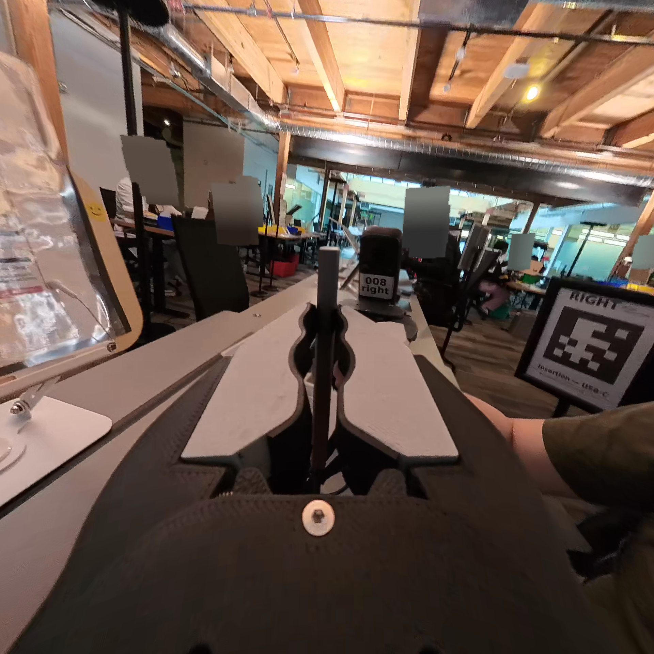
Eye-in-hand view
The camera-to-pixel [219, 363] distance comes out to 0.092 meters.
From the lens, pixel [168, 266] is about 2.952 meters away.
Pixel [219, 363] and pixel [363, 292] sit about 0.253 meters from each other.
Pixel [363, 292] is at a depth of 0.326 meters.
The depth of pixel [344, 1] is 3.139 meters.
